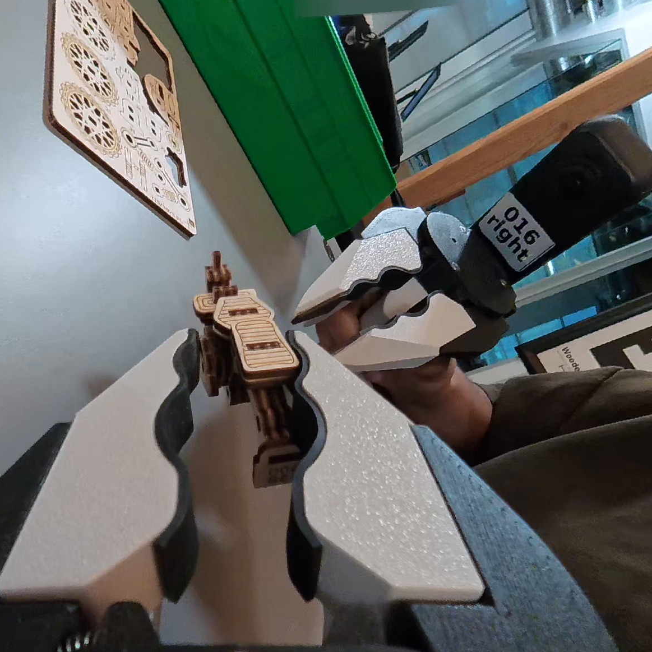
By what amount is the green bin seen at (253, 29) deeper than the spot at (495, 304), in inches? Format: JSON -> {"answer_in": 3.6}
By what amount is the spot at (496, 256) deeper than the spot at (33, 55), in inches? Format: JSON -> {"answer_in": 4.9}
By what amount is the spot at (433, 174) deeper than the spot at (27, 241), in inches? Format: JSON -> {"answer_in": 105.5}
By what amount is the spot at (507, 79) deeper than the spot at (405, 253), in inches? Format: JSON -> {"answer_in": 216.0}
